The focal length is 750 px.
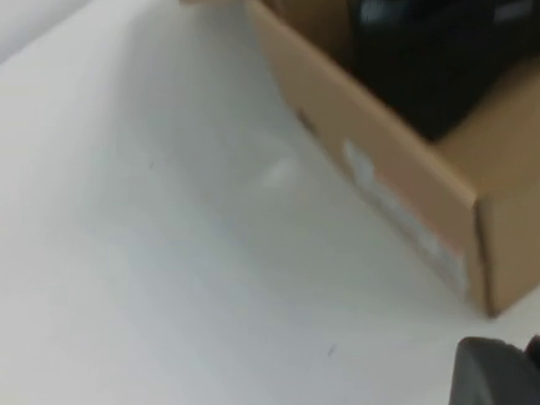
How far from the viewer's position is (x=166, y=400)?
478 mm

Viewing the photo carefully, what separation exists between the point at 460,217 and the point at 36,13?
0.52 m

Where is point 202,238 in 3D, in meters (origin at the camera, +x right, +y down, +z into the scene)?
(-0.048, 0.026, 0.536)

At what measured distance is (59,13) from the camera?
2.439 feet

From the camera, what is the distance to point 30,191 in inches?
24.29

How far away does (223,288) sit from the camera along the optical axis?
0.51 meters

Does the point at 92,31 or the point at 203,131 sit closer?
the point at 203,131

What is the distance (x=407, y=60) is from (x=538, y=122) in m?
0.10

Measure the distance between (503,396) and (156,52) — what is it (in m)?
0.59

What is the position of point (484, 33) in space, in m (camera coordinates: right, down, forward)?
(0.129, -0.102, 0.477)

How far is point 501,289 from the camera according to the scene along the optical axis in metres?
0.41

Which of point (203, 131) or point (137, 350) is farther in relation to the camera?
point (203, 131)

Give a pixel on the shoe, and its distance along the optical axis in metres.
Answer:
(478, 15), 0.472 metres

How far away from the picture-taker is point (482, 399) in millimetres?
94

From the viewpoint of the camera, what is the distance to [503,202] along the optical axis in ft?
1.12

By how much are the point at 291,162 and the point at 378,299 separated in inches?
5.04

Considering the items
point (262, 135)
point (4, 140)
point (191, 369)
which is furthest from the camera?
point (4, 140)

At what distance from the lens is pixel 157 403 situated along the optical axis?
47.9cm
